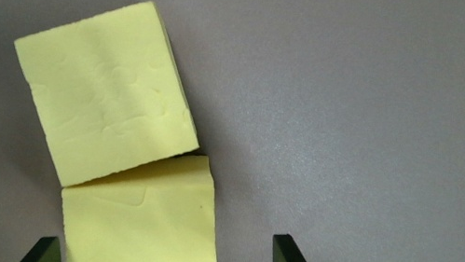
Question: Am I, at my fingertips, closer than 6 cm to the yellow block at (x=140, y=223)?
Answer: Yes

